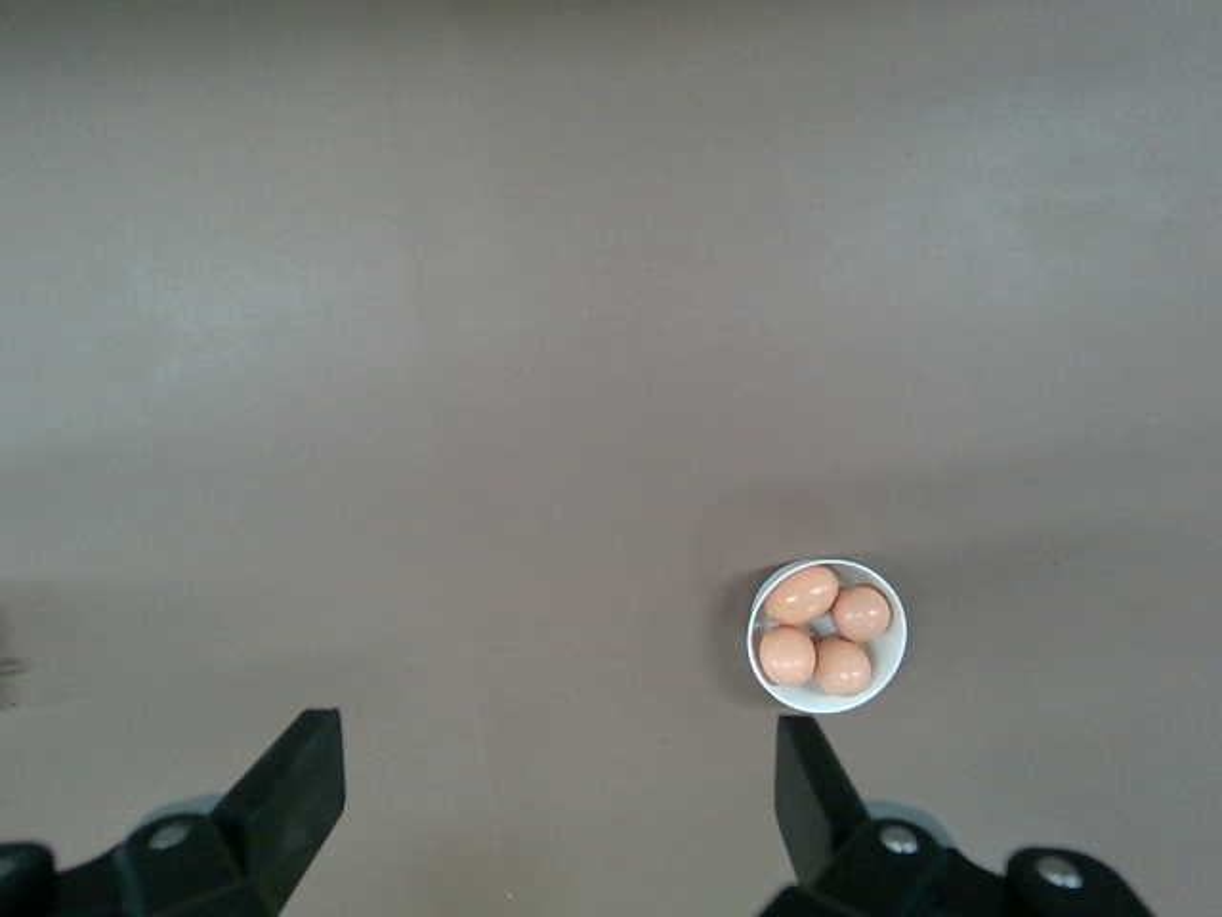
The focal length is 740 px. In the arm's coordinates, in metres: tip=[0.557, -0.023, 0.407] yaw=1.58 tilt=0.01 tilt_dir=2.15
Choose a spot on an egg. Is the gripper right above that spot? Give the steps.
Egg: at (804, 597)
Where the gripper would land: (591, 481)
Offset right in the image: about 0.156 m
Offset up in the image: about -0.084 m
Image right, in the arm's axes = (cos(yaw), sin(yaw)) = (cos(1.58), sin(1.58)) = (-0.009, 1.000)
Image up, in the arm's axes = (-sin(yaw), cos(yaw)) = (-1.000, -0.009)
Move = offset right * image right + offset up * image up = 0.156 * (-0.009, 1.000) + (-0.084) * (-1.000, -0.009) = (0.083, 0.157) m
New position = tip + move = (0.557, -0.023) + (0.083, 0.157) = (0.640, 0.134) m
Distance to move = sqrt(0.083^2 + 0.157^2) = 0.178 m
Lined up (within 0.02 m)? 0.178 >= 0.02, so no
